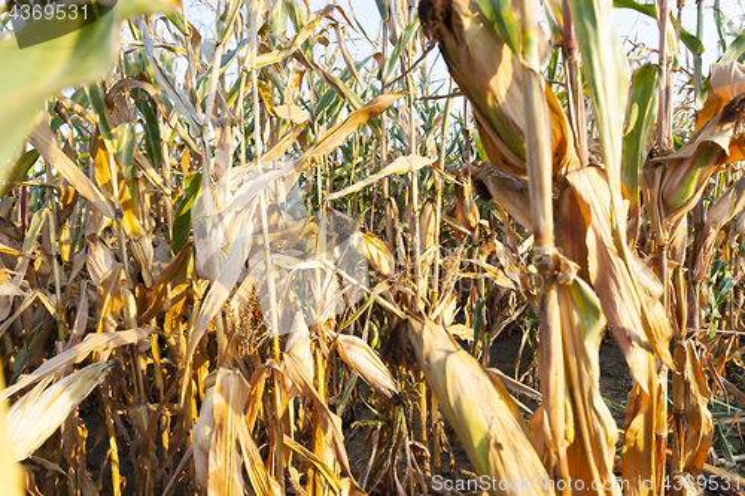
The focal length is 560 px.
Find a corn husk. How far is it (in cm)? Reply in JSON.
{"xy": [48, 408], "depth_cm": 99.2}
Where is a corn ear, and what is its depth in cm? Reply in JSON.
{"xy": [476, 408], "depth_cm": 62.2}
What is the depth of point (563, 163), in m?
0.670
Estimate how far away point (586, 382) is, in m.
0.628
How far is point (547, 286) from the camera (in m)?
0.615
